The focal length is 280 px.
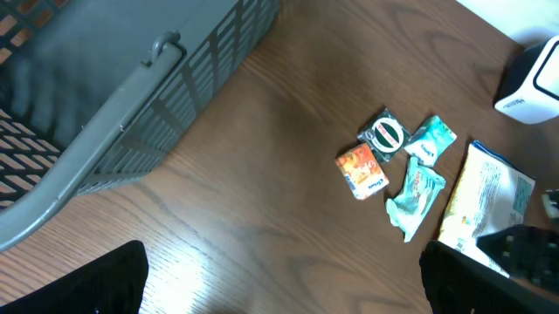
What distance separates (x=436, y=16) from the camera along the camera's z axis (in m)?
0.521

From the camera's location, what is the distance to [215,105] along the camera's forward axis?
439 millimetres

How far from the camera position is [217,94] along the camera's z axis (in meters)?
0.442

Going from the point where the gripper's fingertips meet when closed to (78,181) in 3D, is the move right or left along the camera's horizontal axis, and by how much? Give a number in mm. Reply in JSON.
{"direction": "left", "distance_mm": 103}

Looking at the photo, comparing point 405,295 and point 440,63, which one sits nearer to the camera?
point 405,295

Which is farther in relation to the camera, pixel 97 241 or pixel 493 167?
pixel 493 167

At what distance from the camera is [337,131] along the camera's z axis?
46.4 cm

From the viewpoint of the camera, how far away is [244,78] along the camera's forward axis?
1.481ft

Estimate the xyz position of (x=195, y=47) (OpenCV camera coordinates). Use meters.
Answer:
(-0.055, -0.070, 0.179)

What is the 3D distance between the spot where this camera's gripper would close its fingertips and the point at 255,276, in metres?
0.355

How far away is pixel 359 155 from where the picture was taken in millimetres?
432

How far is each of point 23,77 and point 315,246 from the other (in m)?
0.470

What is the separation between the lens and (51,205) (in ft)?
0.459

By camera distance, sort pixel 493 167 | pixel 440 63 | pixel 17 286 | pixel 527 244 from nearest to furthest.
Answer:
pixel 527 244 < pixel 17 286 < pixel 493 167 < pixel 440 63

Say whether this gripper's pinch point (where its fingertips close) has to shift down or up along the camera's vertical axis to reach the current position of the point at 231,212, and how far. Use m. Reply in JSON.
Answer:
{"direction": "down", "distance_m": 0.049}

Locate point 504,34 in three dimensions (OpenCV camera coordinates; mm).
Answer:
(429, -237, 540)

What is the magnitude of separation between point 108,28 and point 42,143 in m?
0.182

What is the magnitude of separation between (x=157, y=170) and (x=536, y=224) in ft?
2.125

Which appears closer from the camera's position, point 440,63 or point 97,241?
point 97,241

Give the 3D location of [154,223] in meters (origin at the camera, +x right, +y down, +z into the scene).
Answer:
(-0.183, 0.096, 0.406)

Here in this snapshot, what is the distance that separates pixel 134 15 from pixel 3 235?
0.374 meters

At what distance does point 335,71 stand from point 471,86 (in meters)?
0.259

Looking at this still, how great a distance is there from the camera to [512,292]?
0.063 meters

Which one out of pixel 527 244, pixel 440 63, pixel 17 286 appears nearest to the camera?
pixel 527 244

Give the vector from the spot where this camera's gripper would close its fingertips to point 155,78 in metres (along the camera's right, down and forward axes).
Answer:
(-0.068, -0.076, 0.058)

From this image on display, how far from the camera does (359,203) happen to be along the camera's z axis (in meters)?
0.455

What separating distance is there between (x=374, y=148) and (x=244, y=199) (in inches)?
8.59
